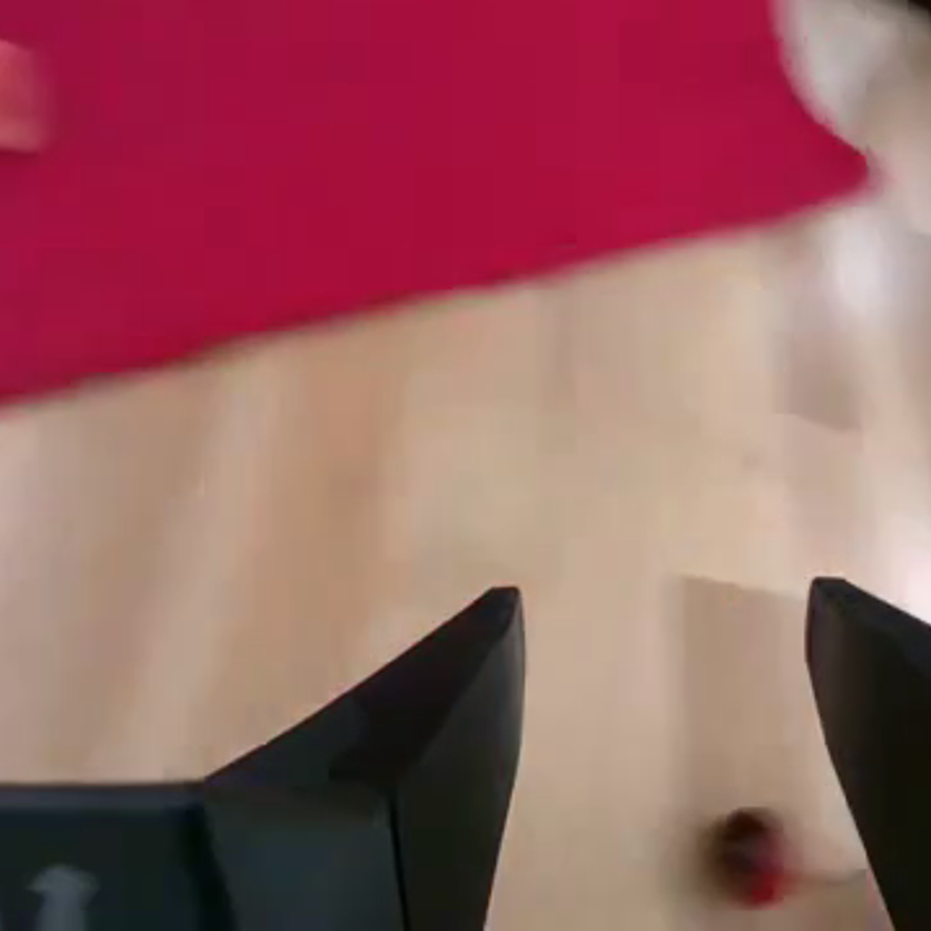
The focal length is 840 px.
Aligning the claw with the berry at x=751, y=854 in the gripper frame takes 3 cm right and 11 cm down.
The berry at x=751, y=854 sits 14 cm from the gripper's fingertips.
